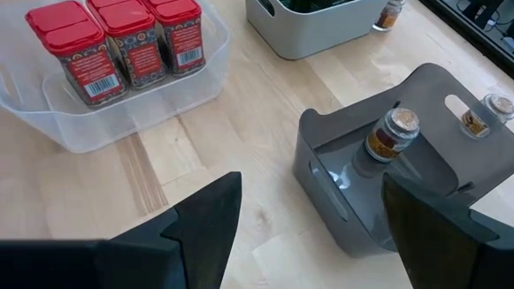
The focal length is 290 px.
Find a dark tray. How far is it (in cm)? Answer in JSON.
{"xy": [461, 165], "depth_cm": 32.7}
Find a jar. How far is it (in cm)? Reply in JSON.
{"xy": [384, 24], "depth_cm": 46.1}
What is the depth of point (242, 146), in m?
0.32
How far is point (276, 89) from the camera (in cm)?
37.2
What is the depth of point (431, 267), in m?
0.07
